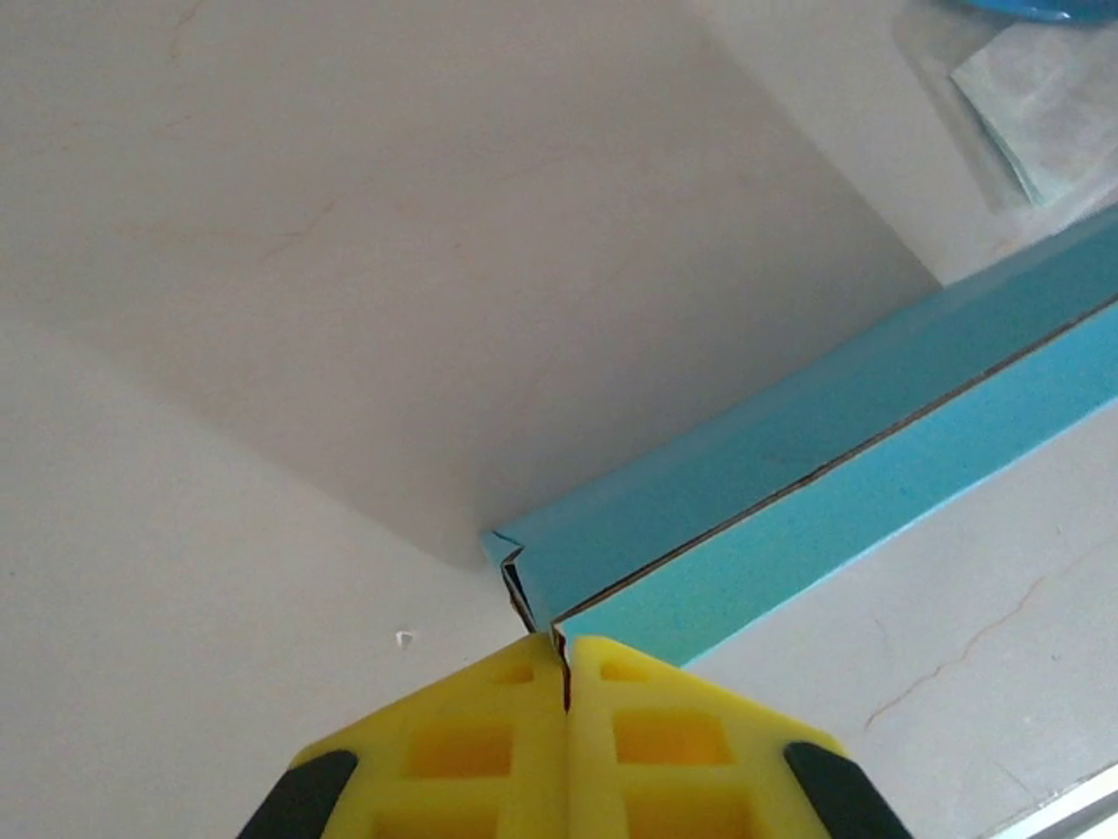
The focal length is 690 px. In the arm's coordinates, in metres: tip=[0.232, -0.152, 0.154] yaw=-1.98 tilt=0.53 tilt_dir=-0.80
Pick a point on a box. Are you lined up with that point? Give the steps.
Box: at (692, 540)
Going straight down, the gripper lands at: (481, 539)
Error right in the image ≈ 0.019 m
Error up in the image ≈ 0.016 m
Image right, in the arm's axes = (cos(yaw), sin(yaw)) = (cos(-1.98), sin(-1.98)) = (-0.398, -0.917)
Image up, in the arm's axes = (-sin(yaw), cos(yaw)) = (0.917, -0.398)
Move = error right × image right + error up × image up = 0.019 × (-0.398, -0.917) + 0.016 × (0.917, -0.398) = (0.007, -0.024) m
Goal = tip + move = (0.232, -0.152) + (0.007, -0.024) = (0.239, -0.176) m
Distance to move = √(0.007² + (-0.024)²) = 0.025 m
Lined up (within 0.02 m)? 0.025 ≥ 0.02, so no
